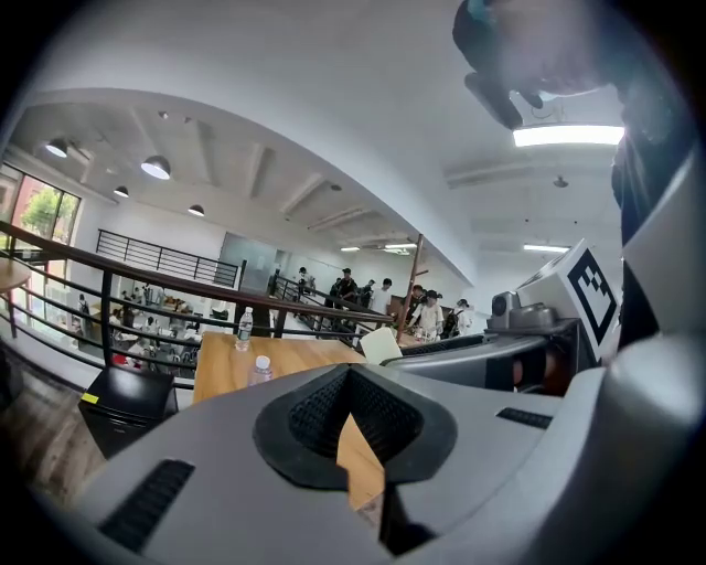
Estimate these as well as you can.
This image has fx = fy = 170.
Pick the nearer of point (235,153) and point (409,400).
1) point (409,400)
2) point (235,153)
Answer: 1
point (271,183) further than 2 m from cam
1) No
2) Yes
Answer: 2
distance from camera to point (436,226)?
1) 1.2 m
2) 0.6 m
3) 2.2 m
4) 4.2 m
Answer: 3
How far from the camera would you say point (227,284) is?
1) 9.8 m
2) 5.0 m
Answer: 2
